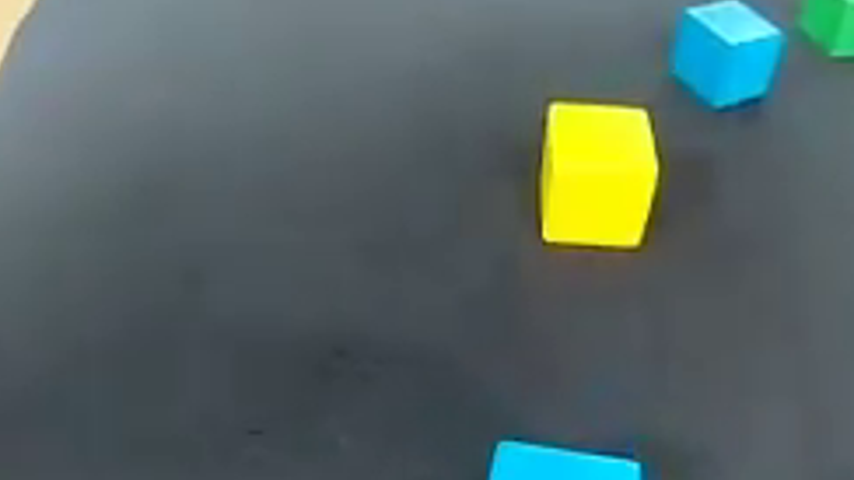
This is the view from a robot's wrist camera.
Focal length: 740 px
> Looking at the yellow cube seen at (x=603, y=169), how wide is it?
1.2 inches
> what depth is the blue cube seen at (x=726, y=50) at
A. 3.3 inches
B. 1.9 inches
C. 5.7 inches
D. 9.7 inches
D
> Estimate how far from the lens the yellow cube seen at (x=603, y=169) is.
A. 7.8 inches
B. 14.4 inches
A
